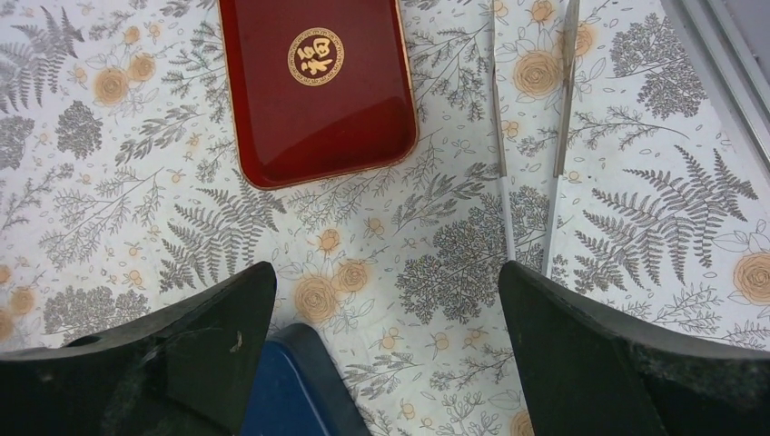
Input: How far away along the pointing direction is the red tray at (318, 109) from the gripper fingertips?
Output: 23.4 centimeters
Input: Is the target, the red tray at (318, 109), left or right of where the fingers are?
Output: left
